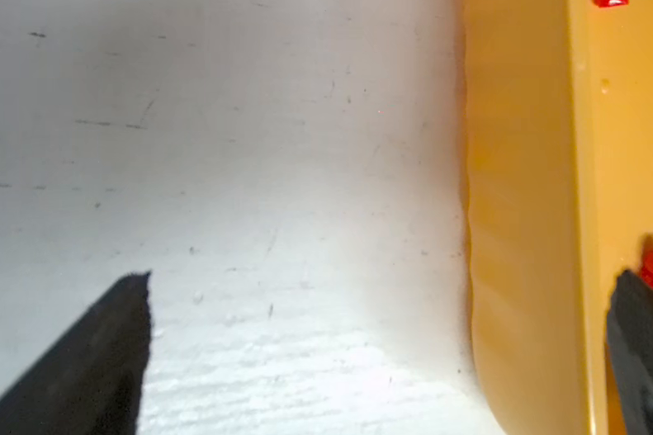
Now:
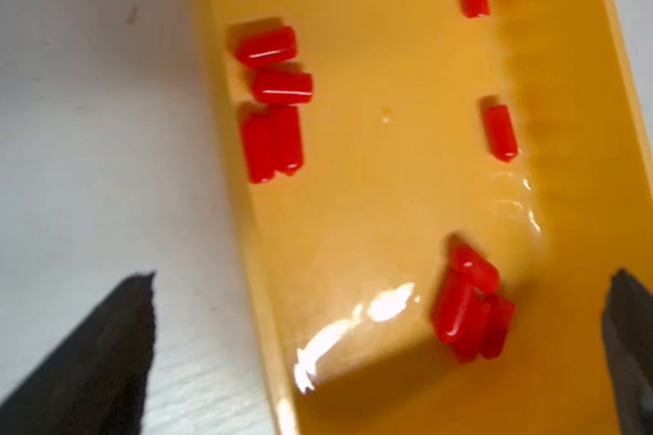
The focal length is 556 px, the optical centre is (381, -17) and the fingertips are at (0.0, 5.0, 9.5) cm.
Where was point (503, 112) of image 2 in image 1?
out of view
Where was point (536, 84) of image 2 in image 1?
out of view
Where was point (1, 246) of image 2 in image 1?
[247, 117]
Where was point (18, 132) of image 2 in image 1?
[281, 3]
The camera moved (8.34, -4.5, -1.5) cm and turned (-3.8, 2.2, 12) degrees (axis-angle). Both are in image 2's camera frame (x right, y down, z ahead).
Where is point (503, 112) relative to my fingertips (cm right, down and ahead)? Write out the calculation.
Match in image 1: out of view, so can't triangulate
Estimated depth: about 26.6 cm
Right of the camera: about 5.8 cm
Down from the camera: about 5.8 cm
From the fingertips = (right, down, depth) - fingertips = (5.8, 5.8, 26.6) - (0.0, 5.0, 9.5) = (5.8, 0.8, 17.1) cm
Between the fingers? no
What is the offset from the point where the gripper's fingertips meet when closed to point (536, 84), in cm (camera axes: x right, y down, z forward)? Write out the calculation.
Match in image 1: out of view, so can't triangulate
Estimated depth: about 26.2 cm
Right of the camera: about 7.3 cm
Down from the camera: about 4.5 cm
From the fingertips = (right, down, depth) - fingertips = (7.3, 4.5, 26.2) - (0.0, 5.0, 9.5) = (7.3, -0.5, 16.7) cm
Between the fingers? no
